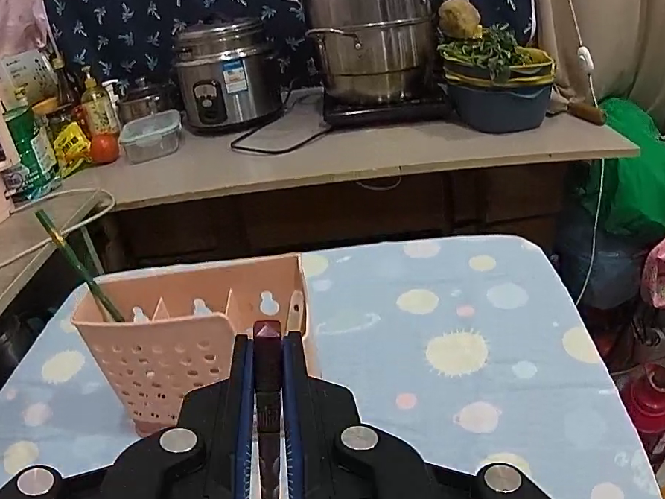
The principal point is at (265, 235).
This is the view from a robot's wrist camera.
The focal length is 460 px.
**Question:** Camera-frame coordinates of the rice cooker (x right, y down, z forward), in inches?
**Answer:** (-3.8, -15.1, 39.1)

